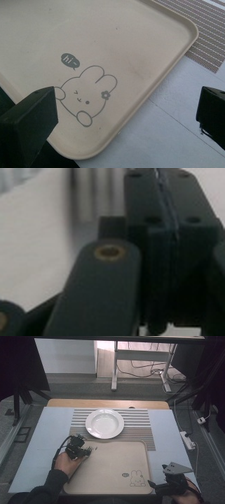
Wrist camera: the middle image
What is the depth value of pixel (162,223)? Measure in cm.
8.6 cm.
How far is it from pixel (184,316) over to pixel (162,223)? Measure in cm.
2.3 cm.
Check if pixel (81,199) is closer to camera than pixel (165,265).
No.
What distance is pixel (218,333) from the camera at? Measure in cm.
8.3 cm.
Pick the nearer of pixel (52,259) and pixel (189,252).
Pixel (189,252).
